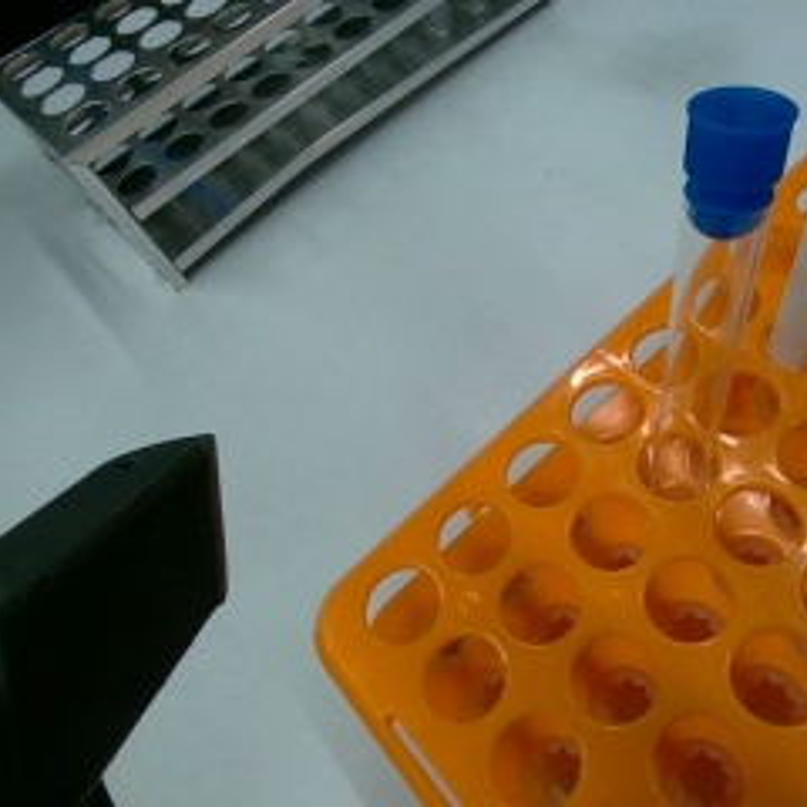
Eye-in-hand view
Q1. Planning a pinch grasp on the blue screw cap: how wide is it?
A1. 0.014 m

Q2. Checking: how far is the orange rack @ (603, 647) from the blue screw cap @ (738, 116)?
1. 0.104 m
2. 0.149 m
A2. 1

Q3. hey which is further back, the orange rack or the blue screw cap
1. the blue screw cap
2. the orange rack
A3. 2

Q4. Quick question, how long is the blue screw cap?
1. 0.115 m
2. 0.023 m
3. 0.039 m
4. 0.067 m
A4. 2

